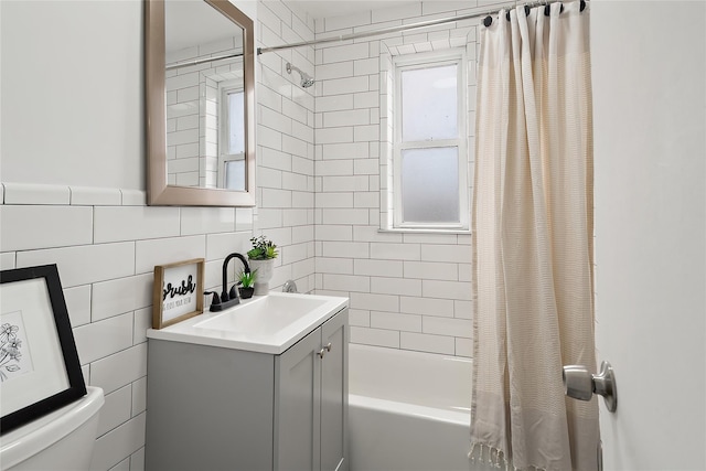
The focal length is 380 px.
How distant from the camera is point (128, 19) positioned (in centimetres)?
121

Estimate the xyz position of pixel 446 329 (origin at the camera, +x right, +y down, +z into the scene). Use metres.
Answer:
(0.60, 0.61, 2.45)

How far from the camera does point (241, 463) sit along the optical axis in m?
1.16

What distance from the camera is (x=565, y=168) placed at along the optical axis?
157cm

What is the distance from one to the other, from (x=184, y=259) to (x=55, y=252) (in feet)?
1.52

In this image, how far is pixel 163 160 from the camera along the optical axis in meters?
1.30

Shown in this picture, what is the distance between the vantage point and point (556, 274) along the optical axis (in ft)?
5.24

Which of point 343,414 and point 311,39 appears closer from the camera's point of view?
point 343,414

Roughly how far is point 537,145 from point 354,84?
143 cm

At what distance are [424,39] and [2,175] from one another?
2.31 metres

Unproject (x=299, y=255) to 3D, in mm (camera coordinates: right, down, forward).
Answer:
(-356, 132, 2527)

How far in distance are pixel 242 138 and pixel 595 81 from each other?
1488 millimetres

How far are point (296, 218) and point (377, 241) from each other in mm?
571

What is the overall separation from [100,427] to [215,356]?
0.37 m

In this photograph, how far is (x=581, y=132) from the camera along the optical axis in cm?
155

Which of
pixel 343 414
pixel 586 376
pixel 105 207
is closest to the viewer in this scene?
pixel 586 376

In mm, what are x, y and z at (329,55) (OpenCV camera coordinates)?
(-166, -1255, 2648)

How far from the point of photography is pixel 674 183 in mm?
353

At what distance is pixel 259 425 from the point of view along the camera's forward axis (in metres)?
1.14

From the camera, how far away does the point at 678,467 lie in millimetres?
342

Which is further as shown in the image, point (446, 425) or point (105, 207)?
point (446, 425)

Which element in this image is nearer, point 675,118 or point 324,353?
point 675,118

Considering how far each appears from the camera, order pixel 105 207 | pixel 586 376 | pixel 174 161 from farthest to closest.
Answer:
1. pixel 174 161
2. pixel 105 207
3. pixel 586 376
